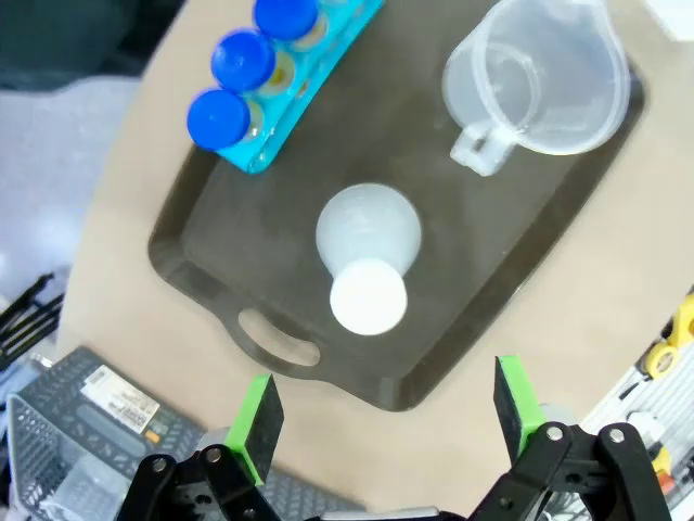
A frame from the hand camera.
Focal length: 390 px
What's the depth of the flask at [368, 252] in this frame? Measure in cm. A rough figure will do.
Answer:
The distance from the camera to the flask at [368, 252] is 22 centimeters.
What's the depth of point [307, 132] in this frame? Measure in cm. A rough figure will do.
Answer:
The distance from the camera to point [307, 132] is 30 centimeters.
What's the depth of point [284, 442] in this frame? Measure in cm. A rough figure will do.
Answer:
The distance from the camera to point [284, 442] is 42 centimeters.
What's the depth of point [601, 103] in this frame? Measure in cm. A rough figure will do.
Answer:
The distance from the camera to point [601, 103] is 19 centimeters.
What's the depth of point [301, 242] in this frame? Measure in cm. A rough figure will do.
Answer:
The distance from the camera to point [301, 242] is 33 centimeters.
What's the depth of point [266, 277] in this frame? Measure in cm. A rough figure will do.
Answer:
The distance from the camera to point [266, 277] is 35 centimeters.
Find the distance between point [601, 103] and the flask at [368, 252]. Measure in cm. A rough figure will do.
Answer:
A string stretched from point [601, 103] to the flask at [368, 252] would measure 17 centimeters.
